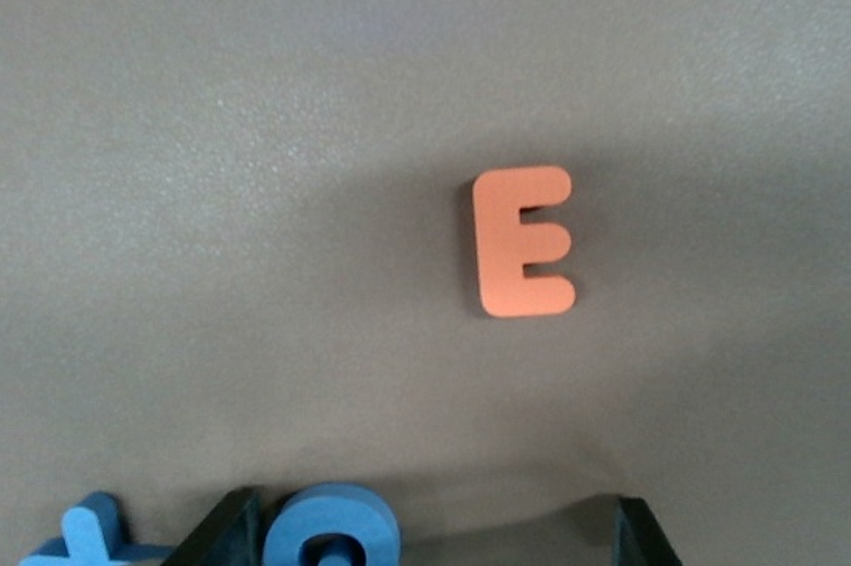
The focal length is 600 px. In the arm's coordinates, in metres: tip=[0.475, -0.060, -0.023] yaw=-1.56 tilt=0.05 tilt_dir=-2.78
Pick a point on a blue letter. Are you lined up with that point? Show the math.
Blue letter: at (334, 549)
Spot straight below the gripper: (437, 525)
Gap right in the image ≈ -0.023 m
Gap up in the image ≈ 0.006 m (as if seen from straight overhead; perspective puts the point's pixel below the landing spot)
Image right, in the arm's axes = (cos(yaw), sin(yaw)) = (cos(-1.56), sin(-1.56)) = (0.011, -1.000)
Image up, in the arm's axes = (-sin(yaw), cos(yaw)) = (1.000, 0.011)
Move = gap right · image right + gap up · image up = -0.023 · (0.011, -1.000) + 0.006 · (1.000, 0.011) = (0.006, 0.023) m
New position = tip + move = (0.475, -0.060) + (0.006, 0.023) = (0.481, -0.037) m
Distance to move = √(0.006² + 0.023²) = 0.024 m
Lined up (within 0.02 m)? 0.024 ≥ 0.02, so no
